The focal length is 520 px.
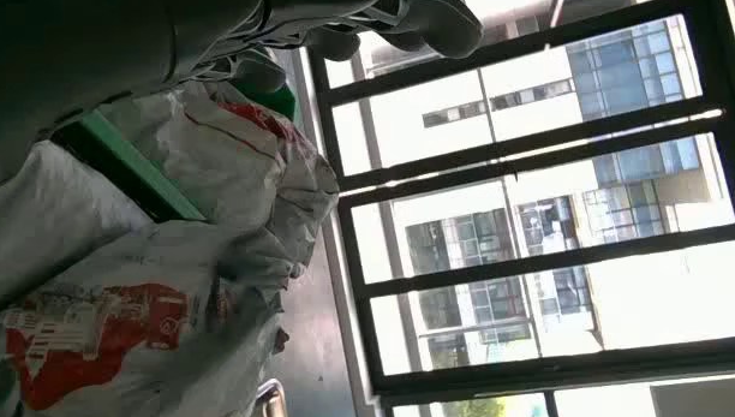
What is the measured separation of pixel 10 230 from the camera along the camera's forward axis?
9.08 inches

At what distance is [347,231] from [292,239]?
219.0 centimetres

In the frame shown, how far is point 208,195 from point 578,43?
224.1 centimetres

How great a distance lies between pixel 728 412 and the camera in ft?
7.075

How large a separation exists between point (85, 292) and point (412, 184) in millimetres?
2297

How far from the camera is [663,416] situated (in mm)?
2233

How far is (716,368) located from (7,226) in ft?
8.165

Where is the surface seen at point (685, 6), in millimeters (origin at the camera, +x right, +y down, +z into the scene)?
(1274, -812, 2126)

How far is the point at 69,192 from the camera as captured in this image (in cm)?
25.8

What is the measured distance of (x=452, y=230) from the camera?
245.6 cm

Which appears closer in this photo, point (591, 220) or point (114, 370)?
point (114, 370)

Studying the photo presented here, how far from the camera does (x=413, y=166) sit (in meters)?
2.511

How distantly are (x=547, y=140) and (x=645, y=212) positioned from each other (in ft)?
1.612

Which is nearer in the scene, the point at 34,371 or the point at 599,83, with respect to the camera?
the point at 34,371

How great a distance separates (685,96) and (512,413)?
60.93 inches

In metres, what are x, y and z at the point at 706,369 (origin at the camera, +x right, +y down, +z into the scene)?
(1.336, 0.635, 2.110)

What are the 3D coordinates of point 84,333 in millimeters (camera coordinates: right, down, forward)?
(-142, 63, 253)

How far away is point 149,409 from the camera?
0.258 m

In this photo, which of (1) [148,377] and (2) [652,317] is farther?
(2) [652,317]

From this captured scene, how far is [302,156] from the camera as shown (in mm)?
495

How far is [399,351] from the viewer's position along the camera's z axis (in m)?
2.552
